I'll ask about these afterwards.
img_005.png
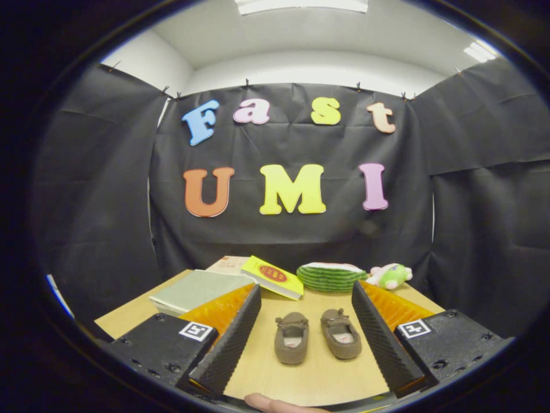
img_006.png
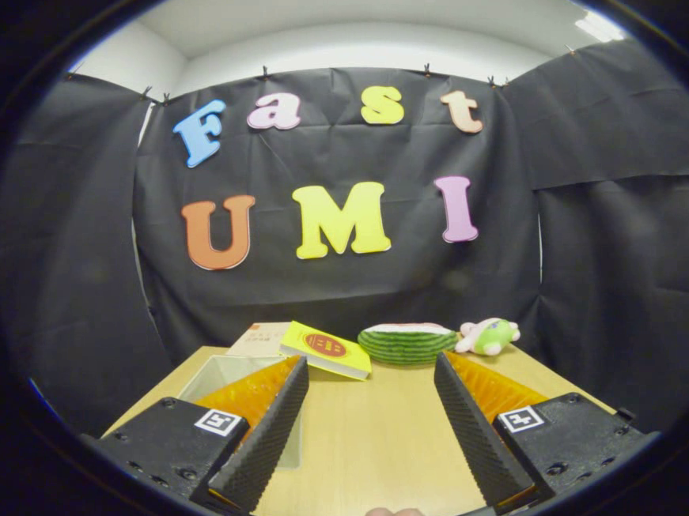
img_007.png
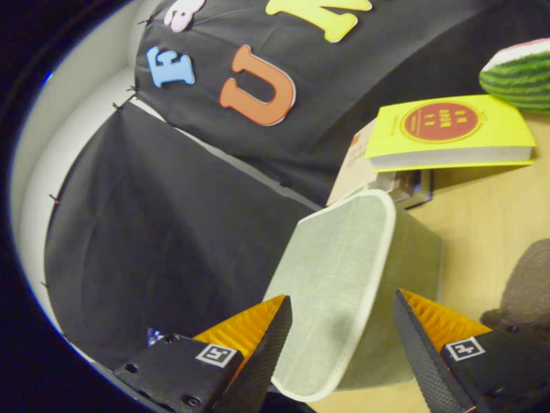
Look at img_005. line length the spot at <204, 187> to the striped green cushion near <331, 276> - 93.5 centimeters
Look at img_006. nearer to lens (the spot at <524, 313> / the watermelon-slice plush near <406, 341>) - the watermelon-slice plush near <406, 341>
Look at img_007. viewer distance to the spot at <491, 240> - 17.3 centimeters
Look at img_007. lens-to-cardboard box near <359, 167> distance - 42.8 centimeters
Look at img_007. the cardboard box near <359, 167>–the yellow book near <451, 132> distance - 21.3 centimeters
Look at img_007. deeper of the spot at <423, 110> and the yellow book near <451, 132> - the spot at <423, 110>
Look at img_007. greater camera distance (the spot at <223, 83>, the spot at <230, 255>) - the spot at <230, 255>
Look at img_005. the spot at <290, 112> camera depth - 110.7 centimeters
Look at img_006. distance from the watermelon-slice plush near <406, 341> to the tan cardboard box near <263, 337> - 44.3 centimeters
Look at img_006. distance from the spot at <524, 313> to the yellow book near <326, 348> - 98.2 centimeters
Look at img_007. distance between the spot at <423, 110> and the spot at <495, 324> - 41.4 centimeters
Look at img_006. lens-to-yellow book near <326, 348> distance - 70.7 centimeters
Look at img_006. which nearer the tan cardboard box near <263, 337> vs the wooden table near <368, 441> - the wooden table
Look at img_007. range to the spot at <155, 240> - 92.9 centimeters
